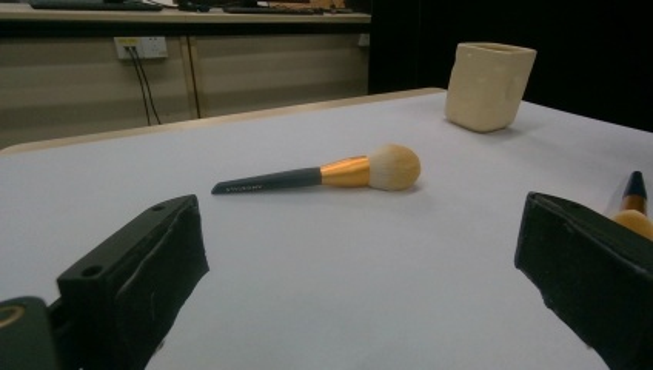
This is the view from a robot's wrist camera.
<question>the cup how wide</question>
<answer>10.1 centimetres.</answer>
<question>distance camera the tapered dark handle @ 302,178</question>
<answer>30.5 centimetres.</answer>
<question>closer to camera: the cup or the brush @ 384,170?</question>
<answer>The brush.</answer>
